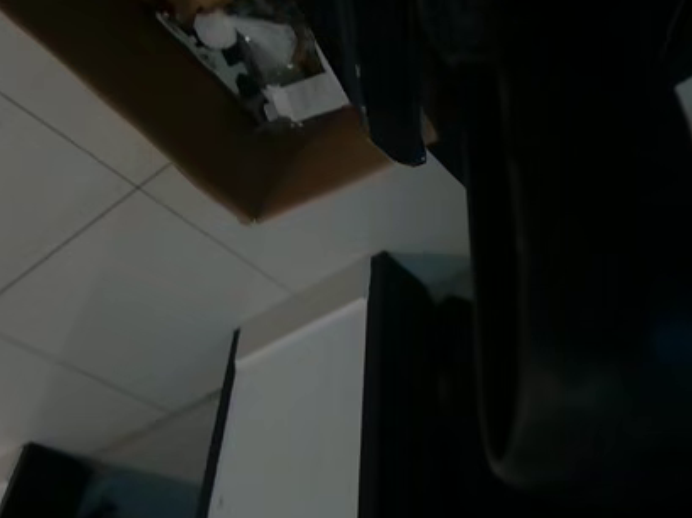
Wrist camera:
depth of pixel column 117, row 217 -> around 79.7 cm
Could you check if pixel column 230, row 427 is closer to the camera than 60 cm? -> no
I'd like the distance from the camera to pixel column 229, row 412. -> around 85.2 cm
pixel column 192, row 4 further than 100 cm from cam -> no
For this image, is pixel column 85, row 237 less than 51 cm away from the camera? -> no
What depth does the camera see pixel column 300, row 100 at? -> around 56.3 cm
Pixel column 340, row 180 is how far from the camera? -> around 57.1 cm
